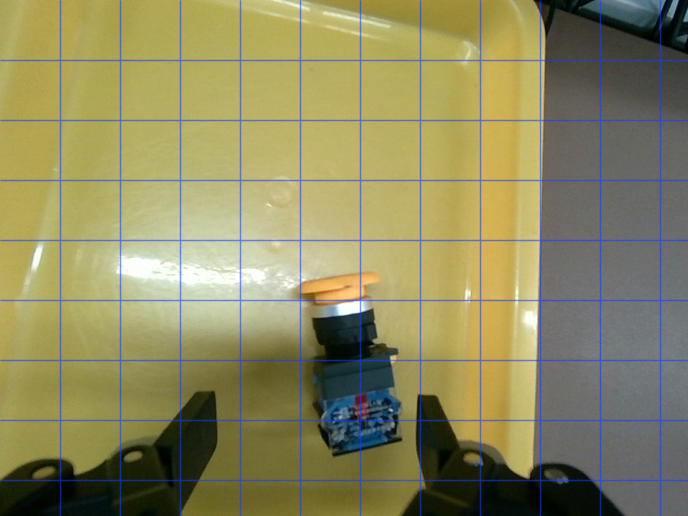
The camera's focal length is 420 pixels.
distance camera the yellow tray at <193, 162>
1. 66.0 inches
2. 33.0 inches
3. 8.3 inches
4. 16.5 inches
3. 8.3 inches

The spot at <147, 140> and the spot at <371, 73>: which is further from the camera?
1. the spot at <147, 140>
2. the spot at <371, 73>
2. the spot at <371, 73>

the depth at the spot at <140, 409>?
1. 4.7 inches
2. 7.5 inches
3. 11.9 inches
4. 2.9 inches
2. 7.5 inches

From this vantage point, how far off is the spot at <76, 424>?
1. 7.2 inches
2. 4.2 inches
1. 7.2 inches

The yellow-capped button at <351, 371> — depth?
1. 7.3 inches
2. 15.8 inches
1. 7.3 inches

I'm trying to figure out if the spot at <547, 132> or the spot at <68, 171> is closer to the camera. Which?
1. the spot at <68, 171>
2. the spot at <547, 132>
1. the spot at <68, 171>

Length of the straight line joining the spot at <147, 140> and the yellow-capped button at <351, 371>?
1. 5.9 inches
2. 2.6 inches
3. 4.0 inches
1. 5.9 inches

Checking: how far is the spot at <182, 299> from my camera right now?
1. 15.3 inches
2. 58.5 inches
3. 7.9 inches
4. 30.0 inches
3. 7.9 inches

